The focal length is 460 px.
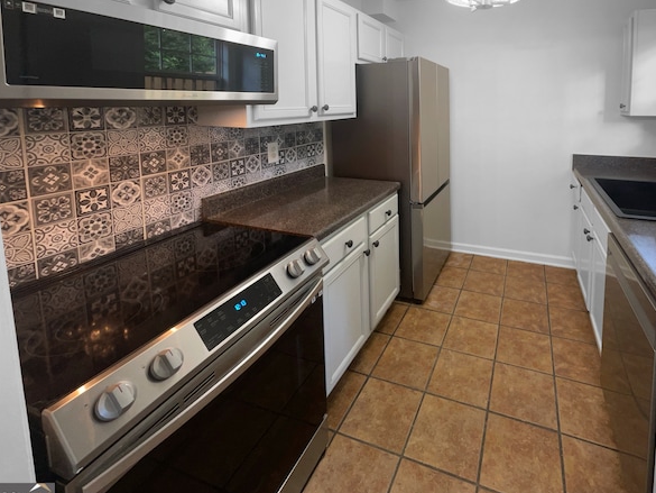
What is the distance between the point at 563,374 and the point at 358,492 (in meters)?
1.27

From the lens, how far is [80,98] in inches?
42.5

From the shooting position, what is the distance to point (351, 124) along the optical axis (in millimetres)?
2974

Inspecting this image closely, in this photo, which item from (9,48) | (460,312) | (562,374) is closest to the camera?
(9,48)

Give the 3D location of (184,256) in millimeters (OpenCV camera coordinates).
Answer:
(-483, 34, 1544)

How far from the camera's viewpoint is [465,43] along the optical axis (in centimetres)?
369

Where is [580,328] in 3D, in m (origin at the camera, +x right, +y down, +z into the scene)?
(1.51, 0.49, 2.72)

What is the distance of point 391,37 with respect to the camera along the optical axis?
3.39 meters

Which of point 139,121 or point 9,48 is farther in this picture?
point 139,121

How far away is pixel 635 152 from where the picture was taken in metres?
3.32

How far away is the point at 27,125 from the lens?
1.31 m

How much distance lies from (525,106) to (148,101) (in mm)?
3226

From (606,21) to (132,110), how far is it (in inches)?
131

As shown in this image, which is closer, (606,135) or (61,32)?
(61,32)

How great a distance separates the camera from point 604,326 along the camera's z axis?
193cm

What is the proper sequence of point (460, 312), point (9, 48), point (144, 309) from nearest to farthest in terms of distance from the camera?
point (9, 48) → point (144, 309) → point (460, 312)

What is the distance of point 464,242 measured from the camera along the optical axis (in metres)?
4.12

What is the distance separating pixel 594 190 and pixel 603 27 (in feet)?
5.37

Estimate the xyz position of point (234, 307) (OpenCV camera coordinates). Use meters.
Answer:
(-0.24, 0.16, 1.19)

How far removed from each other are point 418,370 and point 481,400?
0.36 metres

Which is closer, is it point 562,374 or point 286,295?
point 286,295

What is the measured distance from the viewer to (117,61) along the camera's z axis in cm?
116

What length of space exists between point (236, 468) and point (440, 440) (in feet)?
3.25
